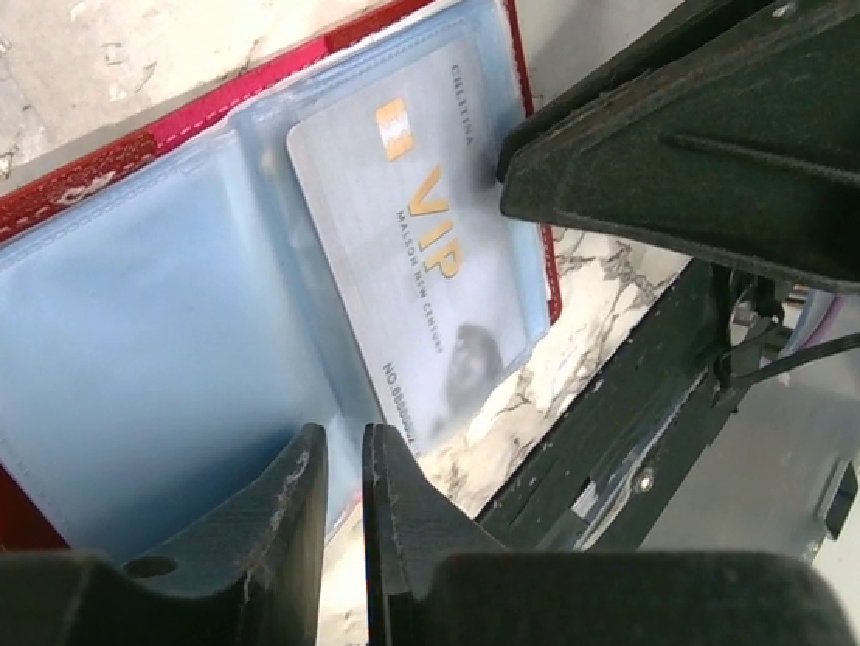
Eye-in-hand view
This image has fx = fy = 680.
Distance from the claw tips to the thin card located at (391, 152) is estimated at 63 millimeters.
